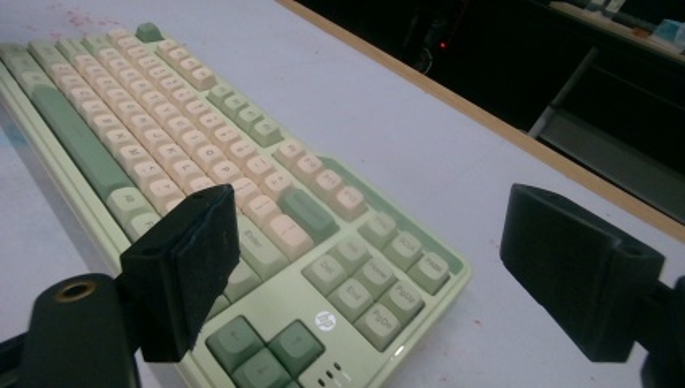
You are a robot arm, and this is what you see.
I wonder if point column 228, row 29 is further away from the camera than the arrow keys located at column 259, row 343.
=> yep
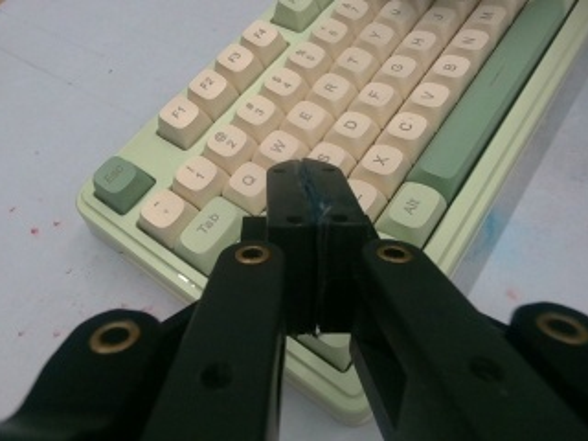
I wonder if the keyboard located at column 331, row 101 is further away from the camera than point column 186, row 22.
=> nope
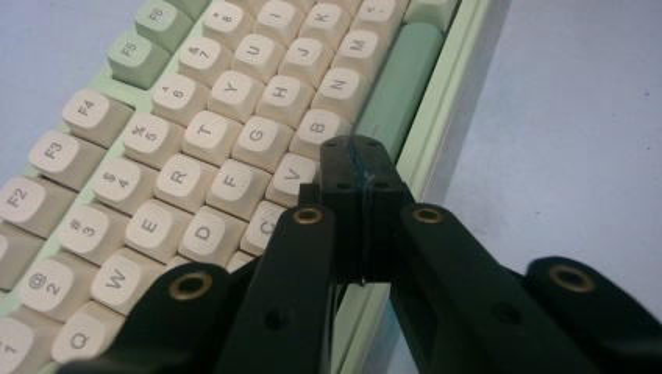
I wonder if point column 295, row 331 is further away from the camera than the green space bar located at column 398, row 77.
=> nope
